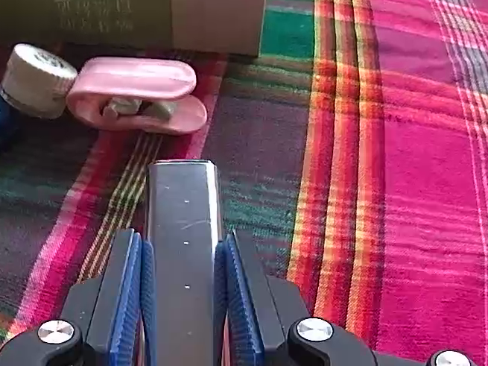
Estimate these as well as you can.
Lengthwise, the pink clip near (108, 94) comes in at around 0.05 m.
The pink clip near (108, 94) is at a depth of 0.16 m.
Judging by eye, the plaid cloth near (435, 147) is 0.16 m from the camera.
The vector from the pink clip near (108, 94) to the plaid cloth near (435, 147) has a length of 0.13 m.
